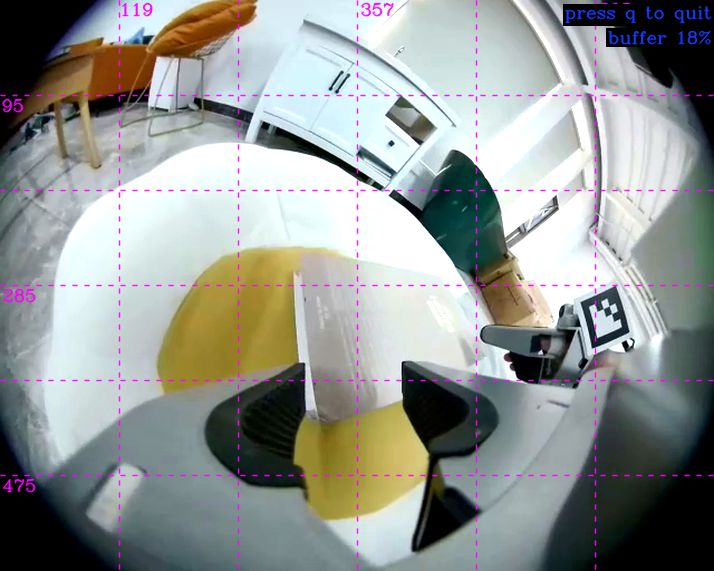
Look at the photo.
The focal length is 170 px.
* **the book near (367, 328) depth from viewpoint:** 6.4 inches
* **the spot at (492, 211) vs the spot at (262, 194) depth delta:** 25.0 inches
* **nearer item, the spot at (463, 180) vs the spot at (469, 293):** the spot at (469, 293)
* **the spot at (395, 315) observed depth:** 7.5 inches
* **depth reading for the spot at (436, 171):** 53.8 inches
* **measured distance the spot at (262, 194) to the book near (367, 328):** 11.1 inches
